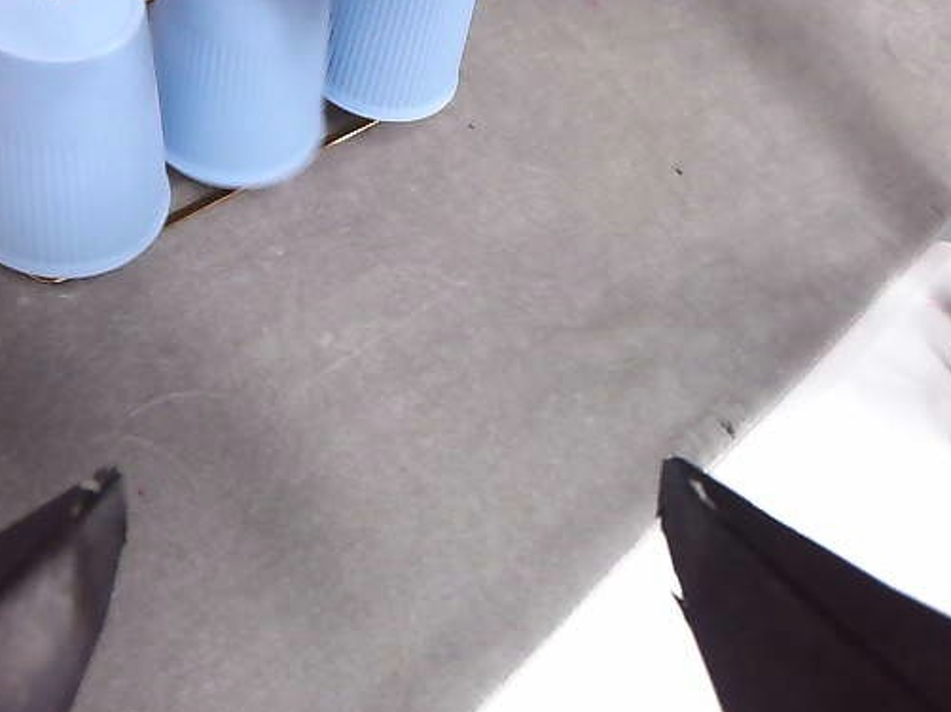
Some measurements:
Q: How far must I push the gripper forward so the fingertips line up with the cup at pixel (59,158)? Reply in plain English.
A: Ignoring sideways offset, the cup at pixel (59,158) is ahead of the fingertips along the gripper's pointing direction by 17.3 cm.
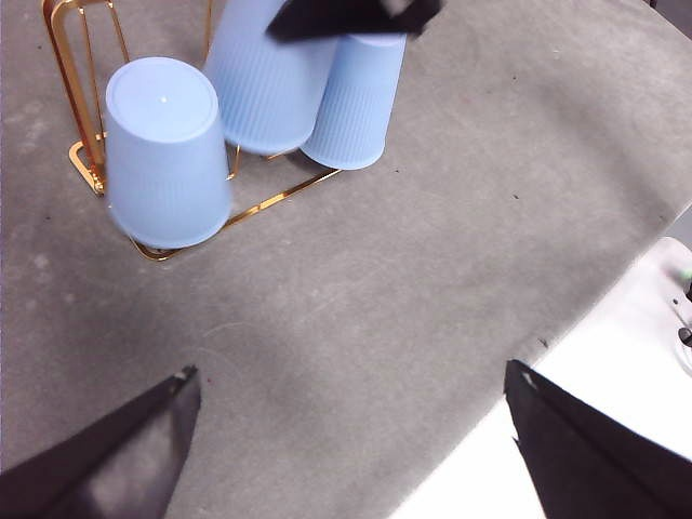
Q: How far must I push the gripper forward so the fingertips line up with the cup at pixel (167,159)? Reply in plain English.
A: Ignoring sideways offset, the cup at pixel (167,159) is ahead of the fingertips along the gripper's pointing direction by 16.3 cm.
